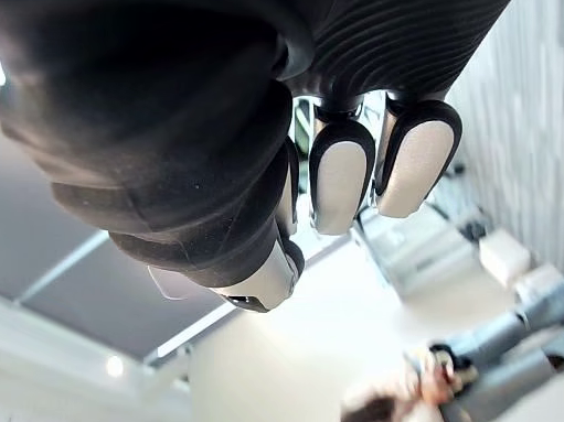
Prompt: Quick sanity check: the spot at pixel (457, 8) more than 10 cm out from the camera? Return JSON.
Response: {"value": false}

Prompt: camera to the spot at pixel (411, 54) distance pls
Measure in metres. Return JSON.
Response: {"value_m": 0.079}

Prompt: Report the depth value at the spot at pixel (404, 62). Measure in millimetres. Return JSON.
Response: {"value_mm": 81}

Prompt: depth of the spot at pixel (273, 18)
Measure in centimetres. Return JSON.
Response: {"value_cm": 5.2}

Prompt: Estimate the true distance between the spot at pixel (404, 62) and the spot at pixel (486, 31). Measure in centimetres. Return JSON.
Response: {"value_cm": 1.9}

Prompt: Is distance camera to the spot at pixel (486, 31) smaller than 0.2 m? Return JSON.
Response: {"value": true}

